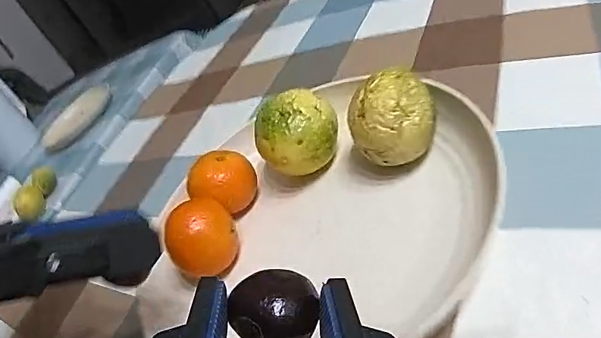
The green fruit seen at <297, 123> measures 5 centimeters across.
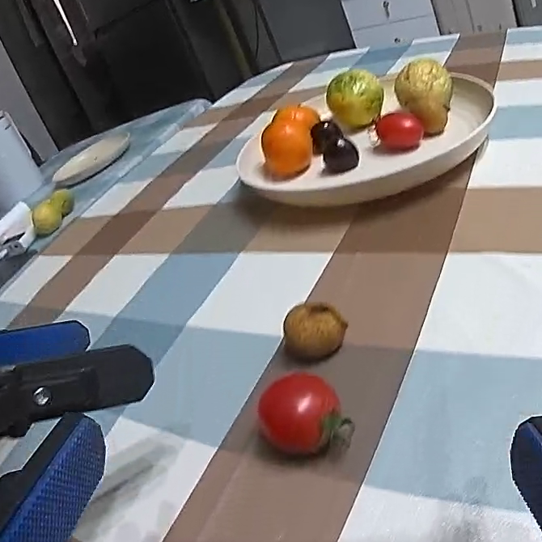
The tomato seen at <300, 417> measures 3 centimeters across.
